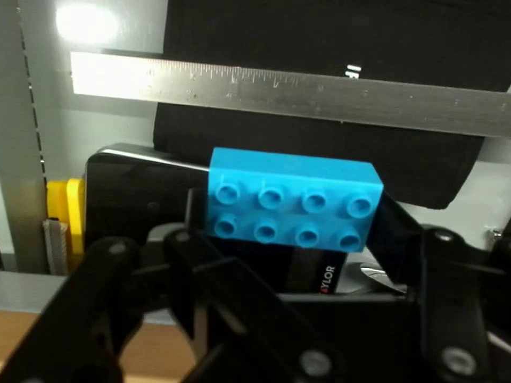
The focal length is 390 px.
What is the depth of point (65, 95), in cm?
28.0
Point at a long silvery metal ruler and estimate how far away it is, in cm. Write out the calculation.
Location: (299, 94)
Edges: (311, 117), (315, 74)
Size in the image = sqrt((315 - 311)^2 + (117 - 74)^2) = 43 px
Actual size: about 2.4 cm
Depth = focal length * actual size / size in the image = 390 * 2.4 / 43 = 21.8 cm
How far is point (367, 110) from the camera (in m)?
0.23
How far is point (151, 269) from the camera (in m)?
0.11
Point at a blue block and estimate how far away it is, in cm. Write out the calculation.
Location: (290, 200)
Edges: (208, 190), (375, 209)
Size in the image = sqrt((375 - 208)^2 + (209 - 190)^2) = 168 px
Actual size: about 6.3 cm
Depth = focal length * actual size / size in the image = 390 * 6.3 / 168 = 14.6 cm
